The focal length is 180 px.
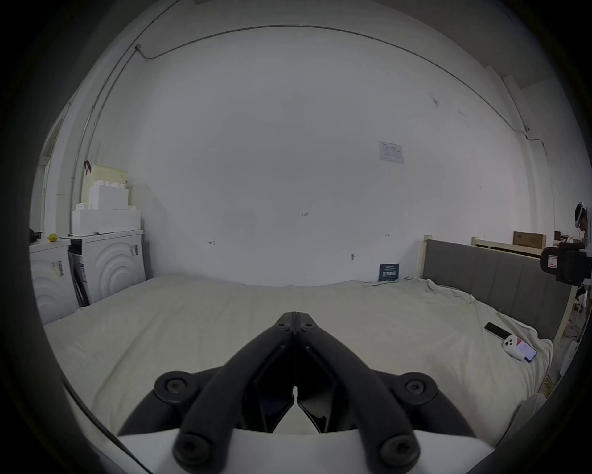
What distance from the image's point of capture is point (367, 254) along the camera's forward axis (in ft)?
3.876

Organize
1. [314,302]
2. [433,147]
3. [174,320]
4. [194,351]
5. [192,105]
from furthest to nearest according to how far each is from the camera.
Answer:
[433,147] → [192,105] → [314,302] → [174,320] → [194,351]

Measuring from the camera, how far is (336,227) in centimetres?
115.7

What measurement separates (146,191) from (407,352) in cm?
190.8

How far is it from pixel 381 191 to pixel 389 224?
0.252 meters

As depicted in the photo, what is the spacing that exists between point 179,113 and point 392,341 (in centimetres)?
202.9

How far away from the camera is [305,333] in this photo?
0.083m

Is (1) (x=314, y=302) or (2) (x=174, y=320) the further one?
(1) (x=314, y=302)

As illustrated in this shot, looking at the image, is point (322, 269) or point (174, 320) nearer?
point (174, 320)

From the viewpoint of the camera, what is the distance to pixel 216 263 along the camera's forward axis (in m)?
1.148

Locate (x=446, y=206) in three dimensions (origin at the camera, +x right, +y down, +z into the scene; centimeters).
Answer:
(133.8, -28.1, 117.6)

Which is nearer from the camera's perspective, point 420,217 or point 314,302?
point 314,302

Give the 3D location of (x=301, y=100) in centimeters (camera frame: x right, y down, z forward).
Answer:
(3.7, -103.5, 106.0)

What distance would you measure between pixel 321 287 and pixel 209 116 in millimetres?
1523

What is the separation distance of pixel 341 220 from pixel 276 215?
436 millimetres

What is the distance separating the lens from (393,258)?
46.94 inches

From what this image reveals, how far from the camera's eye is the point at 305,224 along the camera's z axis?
1.148 metres

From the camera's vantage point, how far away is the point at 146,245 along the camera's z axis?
111.5cm

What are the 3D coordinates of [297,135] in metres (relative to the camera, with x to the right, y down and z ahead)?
(0.006, -0.713, 1.092)

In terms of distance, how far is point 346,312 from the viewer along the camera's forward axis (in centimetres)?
73.2

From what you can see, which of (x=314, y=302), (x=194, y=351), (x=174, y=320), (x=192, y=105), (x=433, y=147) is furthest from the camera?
(x=433, y=147)

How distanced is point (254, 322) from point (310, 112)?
1.365 metres

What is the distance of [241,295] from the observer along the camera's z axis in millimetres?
904
